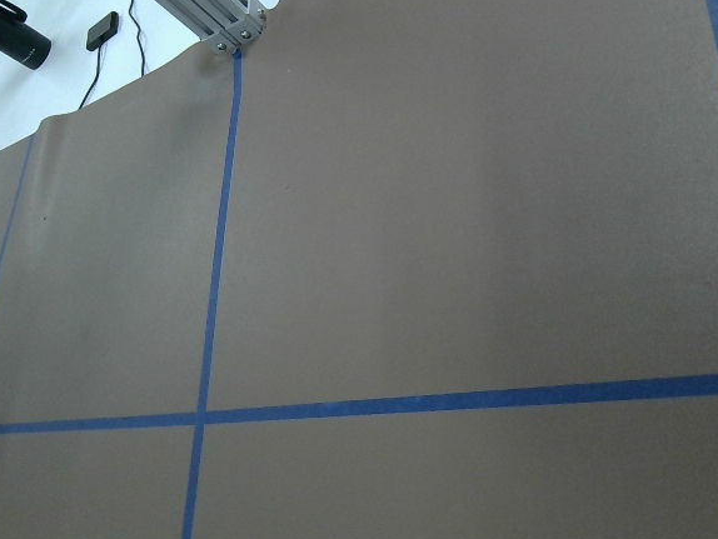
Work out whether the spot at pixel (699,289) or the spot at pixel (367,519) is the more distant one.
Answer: the spot at pixel (367,519)
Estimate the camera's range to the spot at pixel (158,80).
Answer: about 661 mm
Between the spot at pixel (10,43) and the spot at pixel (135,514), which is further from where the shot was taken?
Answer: the spot at pixel (10,43)
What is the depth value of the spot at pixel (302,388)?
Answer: about 417 mm
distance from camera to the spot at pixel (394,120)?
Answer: about 447 mm
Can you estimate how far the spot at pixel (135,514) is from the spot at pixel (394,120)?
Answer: about 376 mm
